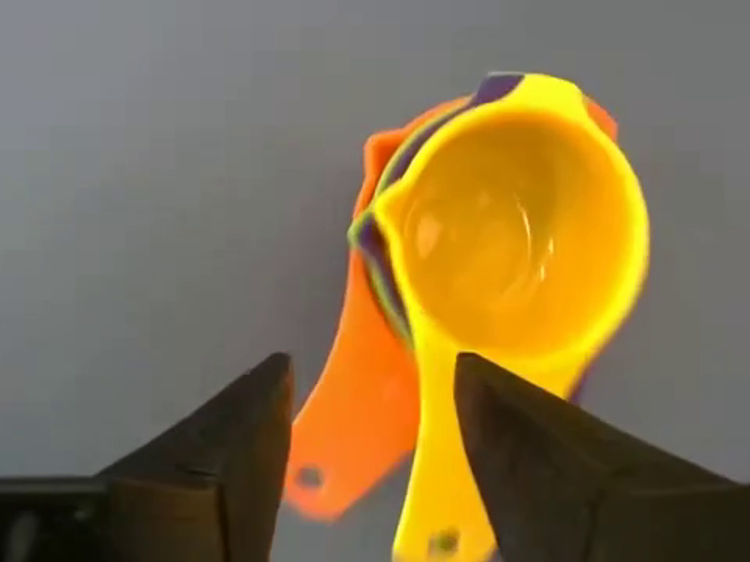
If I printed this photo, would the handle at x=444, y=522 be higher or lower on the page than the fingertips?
lower
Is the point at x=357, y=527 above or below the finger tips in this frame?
below
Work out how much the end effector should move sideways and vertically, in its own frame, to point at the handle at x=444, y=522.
24 millimetres to the right, 63 millimetres down
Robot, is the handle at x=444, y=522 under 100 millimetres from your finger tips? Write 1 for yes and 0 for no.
1
